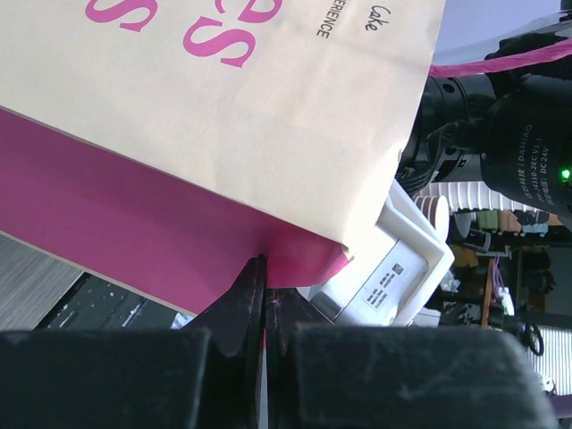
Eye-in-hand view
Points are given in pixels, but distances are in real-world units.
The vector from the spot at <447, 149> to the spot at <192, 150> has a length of 0.128m.
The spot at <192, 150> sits 0.108m from the camera.
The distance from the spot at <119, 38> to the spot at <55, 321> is 0.266m.
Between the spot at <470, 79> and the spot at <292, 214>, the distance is 0.134m.
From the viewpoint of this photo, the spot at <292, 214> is 0.104m away.
